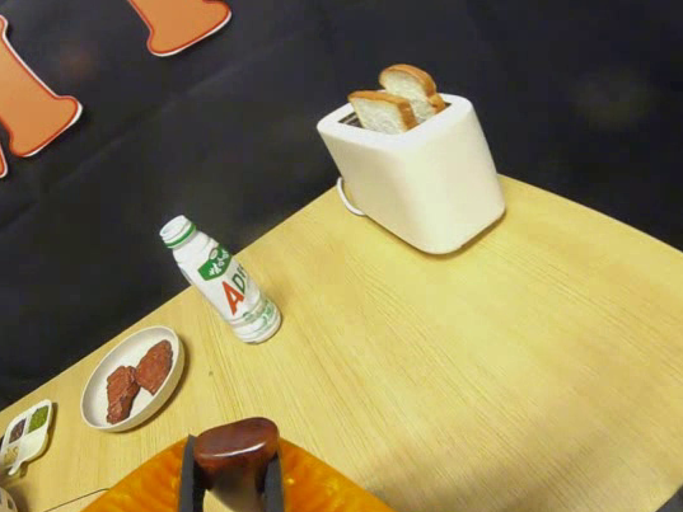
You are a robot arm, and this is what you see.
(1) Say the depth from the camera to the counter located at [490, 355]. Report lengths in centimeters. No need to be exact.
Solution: 33 cm
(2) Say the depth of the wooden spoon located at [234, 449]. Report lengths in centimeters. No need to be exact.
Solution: 11 cm
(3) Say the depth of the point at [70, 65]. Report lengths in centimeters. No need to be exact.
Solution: 49 cm
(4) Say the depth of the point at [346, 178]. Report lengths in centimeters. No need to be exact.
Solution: 55 cm
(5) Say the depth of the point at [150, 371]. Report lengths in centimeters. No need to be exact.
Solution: 51 cm
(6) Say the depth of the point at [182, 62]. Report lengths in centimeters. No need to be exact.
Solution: 58 cm
